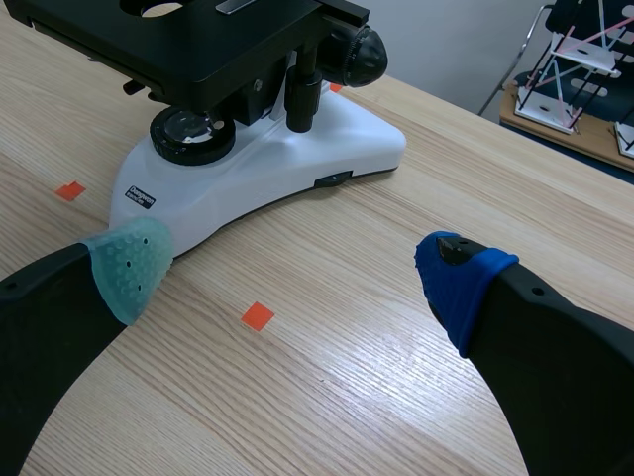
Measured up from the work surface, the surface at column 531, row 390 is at 8 inches.
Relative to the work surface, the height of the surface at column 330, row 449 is 0 inches.
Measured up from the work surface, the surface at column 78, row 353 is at 8 inches.
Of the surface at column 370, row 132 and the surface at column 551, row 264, the surface at column 370, row 132 is higher.
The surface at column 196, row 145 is 3 inches above the work surface.
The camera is 12 inches above the work surface.
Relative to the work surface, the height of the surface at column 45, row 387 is 8 inches.
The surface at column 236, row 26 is 7 inches above the work surface.
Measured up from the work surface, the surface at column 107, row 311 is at 8 inches.
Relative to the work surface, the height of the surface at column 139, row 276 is 7 inches.
